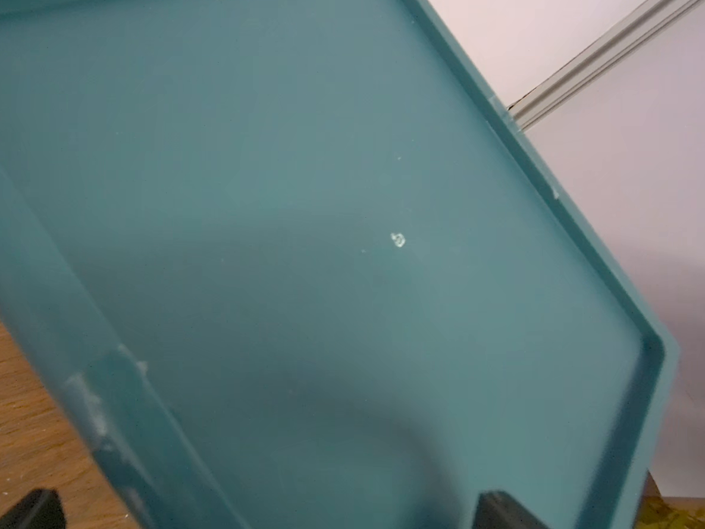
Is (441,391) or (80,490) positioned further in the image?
(80,490)

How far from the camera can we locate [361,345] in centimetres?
11.0

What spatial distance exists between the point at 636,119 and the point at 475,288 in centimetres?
53.2

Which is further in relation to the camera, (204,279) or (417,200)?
(417,200)

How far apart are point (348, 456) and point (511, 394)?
0.213 ft

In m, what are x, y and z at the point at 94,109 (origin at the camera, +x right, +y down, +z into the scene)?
(-0.063, -0.035, 0.087)

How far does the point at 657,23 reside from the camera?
0.51 meters

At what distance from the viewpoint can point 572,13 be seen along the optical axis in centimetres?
47.5

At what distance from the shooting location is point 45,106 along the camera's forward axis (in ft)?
0.26

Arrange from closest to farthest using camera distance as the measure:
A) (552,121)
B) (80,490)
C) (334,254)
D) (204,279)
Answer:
1. (204,279)
2. (334,254)
3. (80,490)
4. (552,121)

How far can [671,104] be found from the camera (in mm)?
532

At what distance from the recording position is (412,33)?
0.584ft

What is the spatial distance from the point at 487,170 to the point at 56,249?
15.6 cm

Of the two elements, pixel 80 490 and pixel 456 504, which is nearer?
pixel 456 504

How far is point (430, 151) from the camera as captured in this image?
157 millimetres

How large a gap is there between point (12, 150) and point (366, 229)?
0.09 m

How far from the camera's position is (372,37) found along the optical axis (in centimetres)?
16.0

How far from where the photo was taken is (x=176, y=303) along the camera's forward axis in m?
0.08

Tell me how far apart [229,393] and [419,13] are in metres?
0.17

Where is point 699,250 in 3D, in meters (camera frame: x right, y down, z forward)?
(0.395, -0.017, 0.554)

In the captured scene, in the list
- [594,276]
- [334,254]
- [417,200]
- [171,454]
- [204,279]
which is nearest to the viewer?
[171,454]

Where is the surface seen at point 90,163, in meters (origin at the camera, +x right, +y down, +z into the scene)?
(-0.060, -0.022, 0.082)

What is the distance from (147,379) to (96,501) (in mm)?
235
